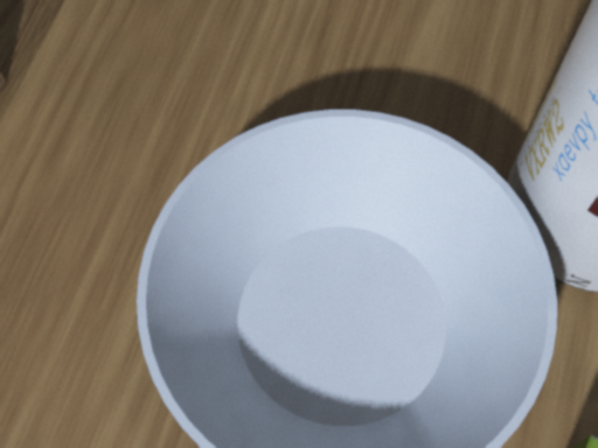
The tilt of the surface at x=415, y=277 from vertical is 90°.
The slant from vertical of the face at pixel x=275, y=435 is 39°.
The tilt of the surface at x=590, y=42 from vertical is 0°.
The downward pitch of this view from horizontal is 66°.
